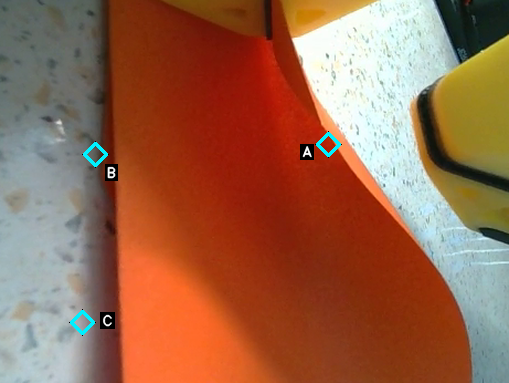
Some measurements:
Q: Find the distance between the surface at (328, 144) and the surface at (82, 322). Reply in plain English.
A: About 58 millimeters, straight-line.
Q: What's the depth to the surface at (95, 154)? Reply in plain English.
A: Depth: 62 millimeters.
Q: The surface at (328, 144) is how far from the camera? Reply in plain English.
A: The depth is 92 millimeters.
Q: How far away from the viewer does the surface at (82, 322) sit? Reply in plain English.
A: 57 millimeters, roughly.
